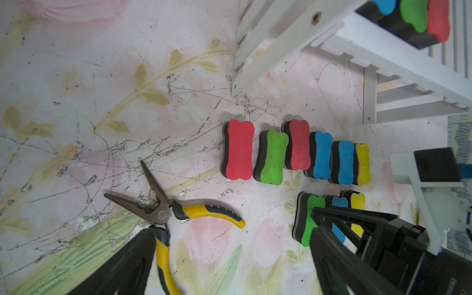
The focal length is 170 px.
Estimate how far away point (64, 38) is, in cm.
16.5
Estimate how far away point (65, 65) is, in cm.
16.4
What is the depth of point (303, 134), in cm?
25.3
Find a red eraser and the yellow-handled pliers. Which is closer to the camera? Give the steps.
Red eraser: pixel (238, 131), depth ≈ 21.1 cm
Yellow-handled pliers: pixel (156, 216), depth ≈ 18.0 cm
Comparison: 18.0 < 21.1
Closer to the camera: yellow-handled pliers
